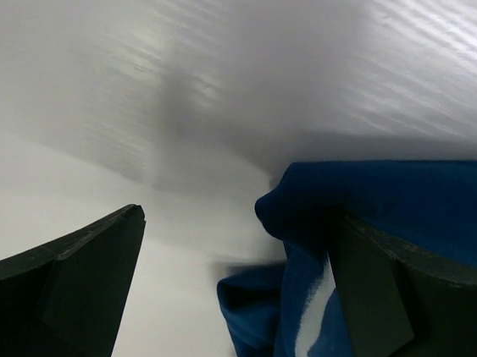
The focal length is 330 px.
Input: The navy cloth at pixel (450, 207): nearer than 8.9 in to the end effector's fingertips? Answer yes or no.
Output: Yes
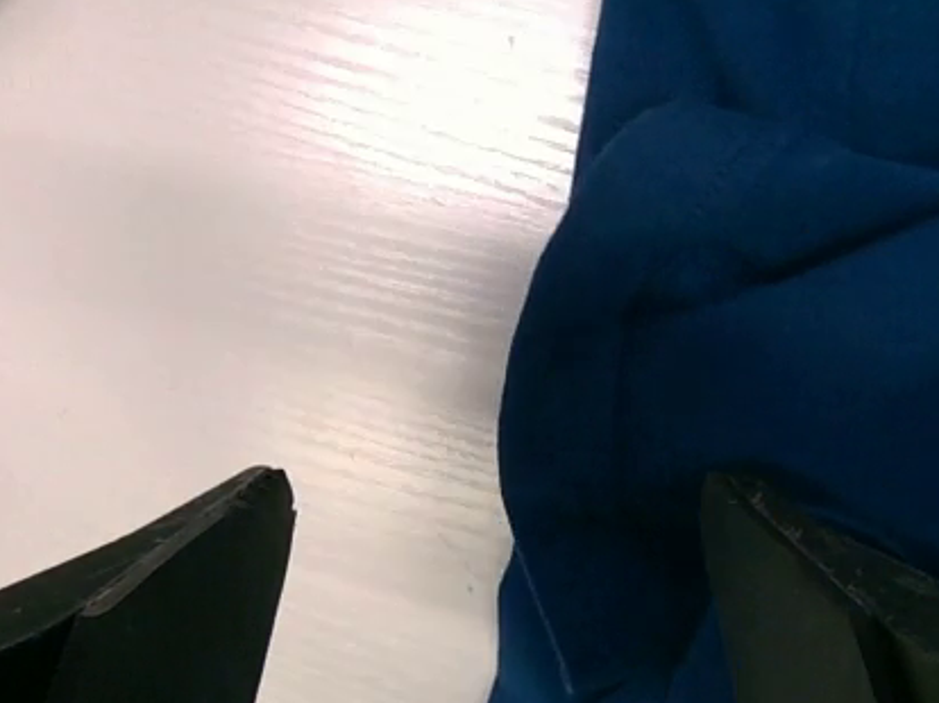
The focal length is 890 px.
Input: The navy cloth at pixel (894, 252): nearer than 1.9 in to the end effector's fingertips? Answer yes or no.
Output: No
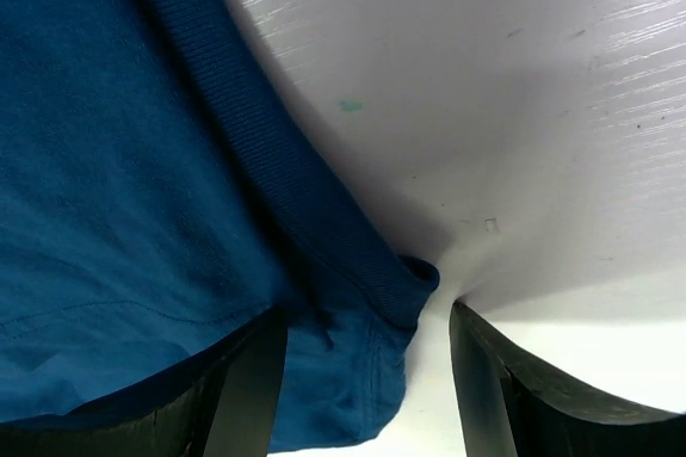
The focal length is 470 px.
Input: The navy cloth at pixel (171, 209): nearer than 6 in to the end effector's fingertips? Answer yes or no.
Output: Yes
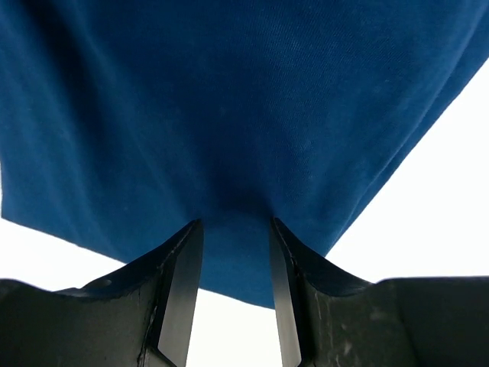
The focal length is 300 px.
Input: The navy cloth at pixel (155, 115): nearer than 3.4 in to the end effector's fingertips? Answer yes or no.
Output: Yes
